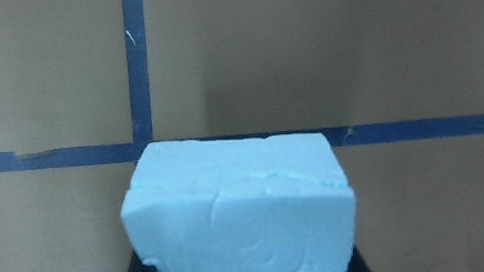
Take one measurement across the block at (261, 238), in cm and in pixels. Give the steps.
True size ≈ 5.6 cm
Edges: (129, 238), (352, 238)
Apparent size = 352 − 129 = 223 px
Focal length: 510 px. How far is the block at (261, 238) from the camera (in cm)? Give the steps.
Distance from the camera = focal length × true size ÷ apparent size = 510 × 5.6 ÷ 223 = 12.8 cm
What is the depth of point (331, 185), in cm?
13.2
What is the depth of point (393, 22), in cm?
24.6
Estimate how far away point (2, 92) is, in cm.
25.1
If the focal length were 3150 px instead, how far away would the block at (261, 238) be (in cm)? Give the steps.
Distance from the camera = focal length × true size ÷ apparent size = 3150 × 5.6 ÷ 223 = 79.1 cm
